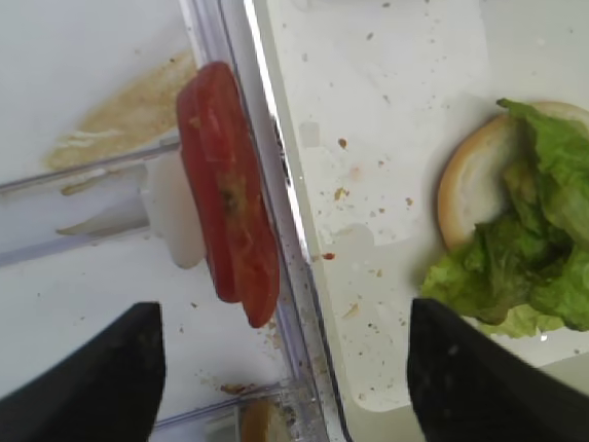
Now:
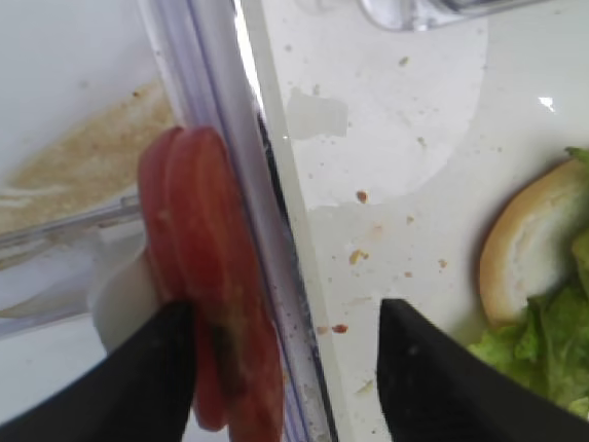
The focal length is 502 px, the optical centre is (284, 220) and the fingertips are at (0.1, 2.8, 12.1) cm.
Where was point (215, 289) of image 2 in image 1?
[224, 160]
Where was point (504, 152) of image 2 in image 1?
[451, 109]
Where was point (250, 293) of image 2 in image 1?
[252, 187]
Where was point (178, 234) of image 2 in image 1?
[202, 128]
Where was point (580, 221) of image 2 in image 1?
[511, 158]
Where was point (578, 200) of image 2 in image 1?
[508, 141]
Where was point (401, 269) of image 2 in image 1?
[376, 206]
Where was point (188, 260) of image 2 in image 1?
[207, 141]
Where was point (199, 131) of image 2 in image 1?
[221, 63]
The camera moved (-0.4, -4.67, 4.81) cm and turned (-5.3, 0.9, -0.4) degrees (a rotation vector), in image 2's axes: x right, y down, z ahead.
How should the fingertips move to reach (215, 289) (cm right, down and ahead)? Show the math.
In image 1: (224, 160)
Lens distortion: small
Corrected for the turn = (224, 160) rotated by (5.3, -0.9, 0.4) degrees = (216, 112)
Shift in y = 112 − 289 = -177 px
Pixels from centre = 112 − 220 = -108 px
Depth = (focal length × move down − pixels from centre × move ahead) / shift = (502 × (-4.67) − (-108) × 4.81) / (-177) = (-2344.34 − (-519.48)) / (-177) = -1824.86 / (-177) = 10.3 cm
Right of the camera = (x − centre x) × depth / focal length = (215 − 284) × 10.3 / 502 = -1.4 cm
Down from the camera = (y − centre y) × depth / focal length = (289 − 220) × 10.3 / 502 = 1.4 cm
From the fingertips = (right, down, depth) − fingertips = (-1.4, 1.4, 10.3) − (0.1, 2.8, 12.1) = (-1.5, -1.4, -1.8) cm
Between the fingers? no
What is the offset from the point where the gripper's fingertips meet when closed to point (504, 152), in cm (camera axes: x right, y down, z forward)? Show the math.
In image 1: (451, 109)
Lens distortion: small
Corrected for the turn = (451, 109) rotated by (5.3, -0.9, 0.4) degrees = (447, 61)
Shift in y = 61 − 152 = -91 px
Pixels from centre = 61 − 220 = -159 px
Depth = (focal length × move down − pixels from centre × move ahead) / shift = (502 × (-4.67) − (-159) × 4.81) / (-91) = (-2344.34 − (-764.79)) / (-91) = -1579.55 / (-91) = 17.4 cm
Right of the camera = (x − centre x) × depth / focal length = (504 − 284) × 17.4 / 502 = 7.6 cm
Down from the camera = (y − centre y) × depth / focal length = (152 − 220) × 17.4 / 502 = -2.4 cm
From the fingertips = (right, down, depth) − fingertips = (7.6, -2.4, 17.4) − (0.1, 2.8, 12.1) = (7.5, -5.2, 5.3) cm
Between the fingers? no
